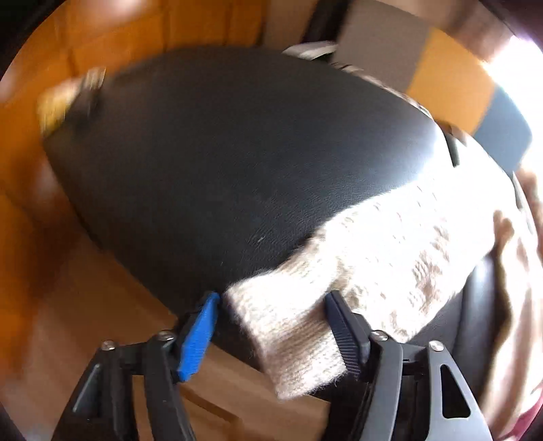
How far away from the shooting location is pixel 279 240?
0.154 m

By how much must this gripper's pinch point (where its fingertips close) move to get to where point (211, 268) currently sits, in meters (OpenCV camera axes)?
(-0.041, -0.012, 0.010)

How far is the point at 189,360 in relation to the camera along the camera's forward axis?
0.068 m

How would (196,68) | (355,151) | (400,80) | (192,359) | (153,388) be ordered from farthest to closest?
(400,80) > (196,68) > (355,151) > (192,359) > (153,388)

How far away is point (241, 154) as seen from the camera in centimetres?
19.0

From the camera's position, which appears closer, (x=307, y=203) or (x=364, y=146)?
(x=307, y=203)

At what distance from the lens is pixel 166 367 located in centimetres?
5.3

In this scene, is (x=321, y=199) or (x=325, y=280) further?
(x=321, y=199)

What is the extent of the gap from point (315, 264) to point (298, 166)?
0.101 metres

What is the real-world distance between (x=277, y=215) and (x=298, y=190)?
3.2cm

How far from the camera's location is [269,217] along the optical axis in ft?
0.530

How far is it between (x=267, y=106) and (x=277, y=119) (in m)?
0.039

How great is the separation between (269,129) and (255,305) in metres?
0.189

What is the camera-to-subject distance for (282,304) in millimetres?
118

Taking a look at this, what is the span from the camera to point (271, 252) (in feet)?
0.489

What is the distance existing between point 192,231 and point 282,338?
10.1cm

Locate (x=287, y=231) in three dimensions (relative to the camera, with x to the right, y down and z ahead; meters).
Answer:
(0.012, -0.004, 0.158)

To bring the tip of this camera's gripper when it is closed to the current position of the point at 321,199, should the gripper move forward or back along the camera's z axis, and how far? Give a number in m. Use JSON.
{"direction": "forward", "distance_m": 0.043}

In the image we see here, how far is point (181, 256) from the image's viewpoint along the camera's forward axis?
14.2 centimetres

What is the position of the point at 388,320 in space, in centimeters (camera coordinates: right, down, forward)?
(8.4, 6.0, 12.2)

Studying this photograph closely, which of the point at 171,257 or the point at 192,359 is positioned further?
the point at 171,257

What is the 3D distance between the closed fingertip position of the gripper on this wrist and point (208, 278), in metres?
0.044

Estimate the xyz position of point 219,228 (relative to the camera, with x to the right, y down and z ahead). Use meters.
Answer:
(-0.039, -0.006, 0.155)

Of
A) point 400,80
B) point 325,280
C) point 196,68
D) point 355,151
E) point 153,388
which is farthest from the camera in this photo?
point 400,80

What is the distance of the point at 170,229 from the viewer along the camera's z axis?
15.1 centimetres

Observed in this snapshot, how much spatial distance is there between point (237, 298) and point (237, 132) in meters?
0.175

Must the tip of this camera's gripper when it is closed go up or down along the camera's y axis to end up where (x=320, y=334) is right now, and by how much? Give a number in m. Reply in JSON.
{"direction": "down", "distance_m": 0.024}
